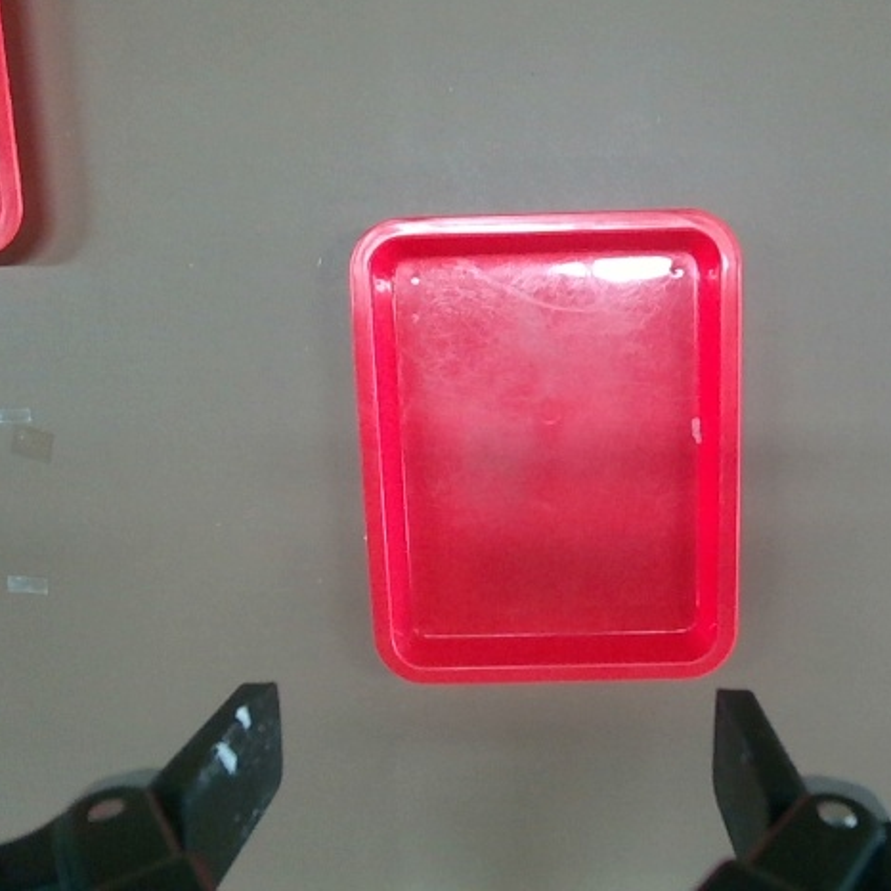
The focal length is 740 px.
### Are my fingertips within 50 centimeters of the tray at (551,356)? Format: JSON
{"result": true}

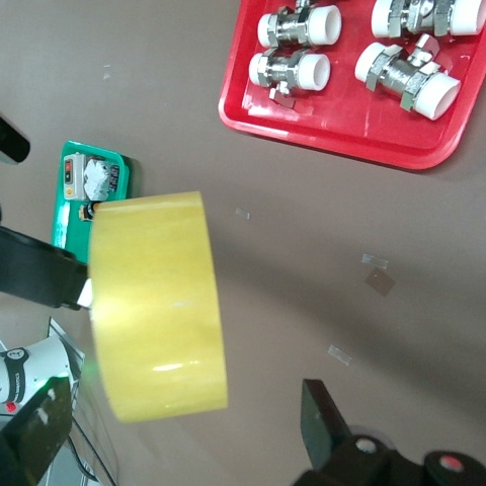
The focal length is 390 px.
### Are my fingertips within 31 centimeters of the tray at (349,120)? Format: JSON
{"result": false}

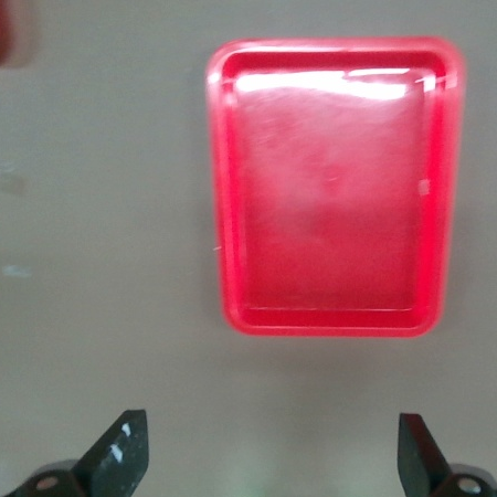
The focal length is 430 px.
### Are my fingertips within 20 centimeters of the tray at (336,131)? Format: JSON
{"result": false}

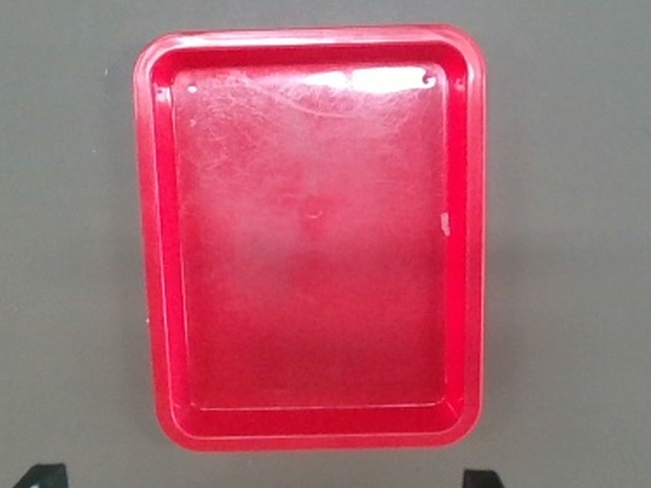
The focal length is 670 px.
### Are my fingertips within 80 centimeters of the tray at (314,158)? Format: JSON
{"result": true}

